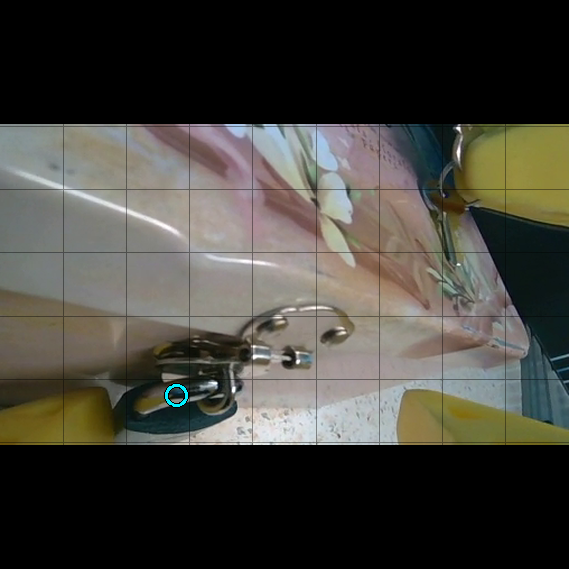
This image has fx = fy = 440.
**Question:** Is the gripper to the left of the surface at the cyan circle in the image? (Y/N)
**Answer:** N.

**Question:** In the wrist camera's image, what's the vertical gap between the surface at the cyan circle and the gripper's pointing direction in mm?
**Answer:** The surface at the cyan circle is 9 millimeters up.

